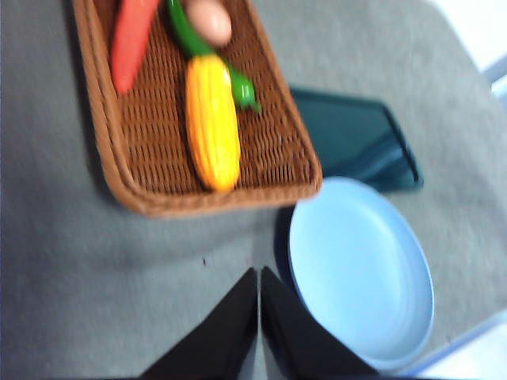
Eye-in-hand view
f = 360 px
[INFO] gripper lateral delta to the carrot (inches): 5 to the left
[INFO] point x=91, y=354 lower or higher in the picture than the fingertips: lower
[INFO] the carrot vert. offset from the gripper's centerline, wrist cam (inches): 3 up
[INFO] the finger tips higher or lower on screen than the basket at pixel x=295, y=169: lower
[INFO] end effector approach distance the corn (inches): 8
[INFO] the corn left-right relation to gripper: left
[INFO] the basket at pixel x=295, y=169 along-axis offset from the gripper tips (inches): 9
